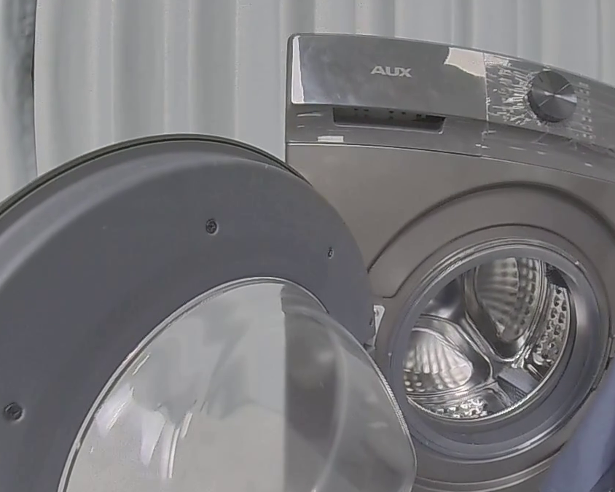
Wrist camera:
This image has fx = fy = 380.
distance camera to the spot at (143, 12) = 33.0 inches.
the spot at (189, 179) camera distance = 7.3 inches.
the spot at (433, 87) depth from viewpoint = 15.7 inches.
